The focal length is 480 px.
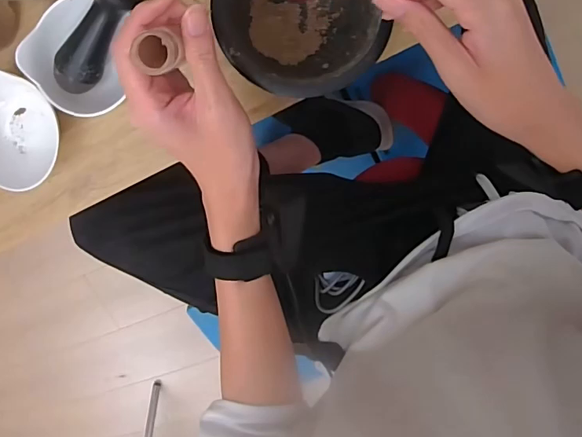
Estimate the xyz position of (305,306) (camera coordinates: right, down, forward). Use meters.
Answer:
(0.017, 0.101, 0.545)

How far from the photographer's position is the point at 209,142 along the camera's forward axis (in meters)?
0.295

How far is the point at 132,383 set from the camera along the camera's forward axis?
56.97 inches

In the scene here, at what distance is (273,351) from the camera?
384mm

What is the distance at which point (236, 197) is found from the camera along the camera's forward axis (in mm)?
325

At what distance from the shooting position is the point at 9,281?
1360 millimetres

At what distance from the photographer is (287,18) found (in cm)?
37.4

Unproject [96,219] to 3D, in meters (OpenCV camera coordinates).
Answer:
(-0.267, 0.009, 0.628)

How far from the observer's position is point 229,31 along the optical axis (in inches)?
13.02

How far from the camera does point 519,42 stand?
233mm

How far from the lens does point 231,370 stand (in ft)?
1.284

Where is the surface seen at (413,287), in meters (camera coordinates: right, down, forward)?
(0.110, 0.065, 0.428)
